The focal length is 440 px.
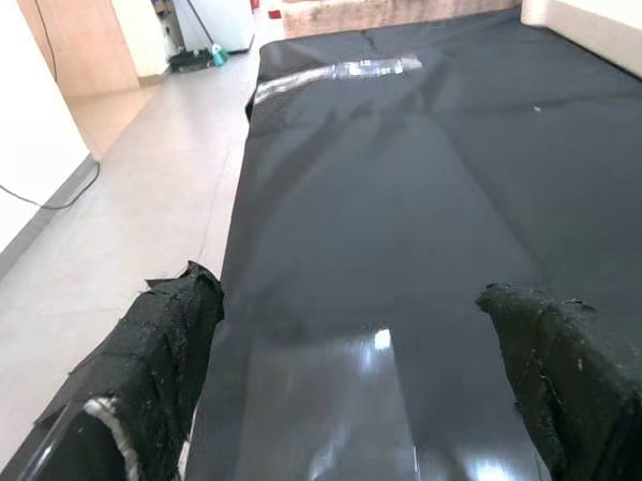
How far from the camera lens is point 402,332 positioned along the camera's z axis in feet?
0.647

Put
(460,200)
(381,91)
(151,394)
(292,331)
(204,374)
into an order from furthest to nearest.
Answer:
(381,91) → (460,200) → (292,331) → (204,374) → (151,394)

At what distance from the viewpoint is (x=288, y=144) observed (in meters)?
0.341

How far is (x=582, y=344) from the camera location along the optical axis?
0.225 feet

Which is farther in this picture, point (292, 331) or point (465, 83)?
point (465, 83)

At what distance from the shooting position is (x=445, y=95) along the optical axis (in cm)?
40.0

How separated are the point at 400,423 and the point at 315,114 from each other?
284 millimetres

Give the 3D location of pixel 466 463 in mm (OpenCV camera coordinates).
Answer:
(50, 76, 148)

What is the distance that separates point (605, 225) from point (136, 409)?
0.262 meters

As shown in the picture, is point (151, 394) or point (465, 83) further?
point (465, 83)

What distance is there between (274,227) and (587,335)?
201 millimetres

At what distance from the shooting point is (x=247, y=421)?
0.545 feet

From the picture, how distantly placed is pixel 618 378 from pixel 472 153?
0.274m

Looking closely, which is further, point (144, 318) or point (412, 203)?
point (412, 203)

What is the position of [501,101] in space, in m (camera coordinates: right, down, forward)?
(0.159, -0.123, 0.380)

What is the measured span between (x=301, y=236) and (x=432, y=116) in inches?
7.33

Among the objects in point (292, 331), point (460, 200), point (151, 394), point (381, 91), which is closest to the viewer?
point (151, 394)

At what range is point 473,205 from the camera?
10.50 inches

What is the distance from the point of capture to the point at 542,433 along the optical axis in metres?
0.079

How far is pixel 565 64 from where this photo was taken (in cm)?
43.6

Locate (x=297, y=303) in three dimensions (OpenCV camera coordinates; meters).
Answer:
(-0.012, 0.031, 0.213)

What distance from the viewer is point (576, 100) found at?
1.208ft
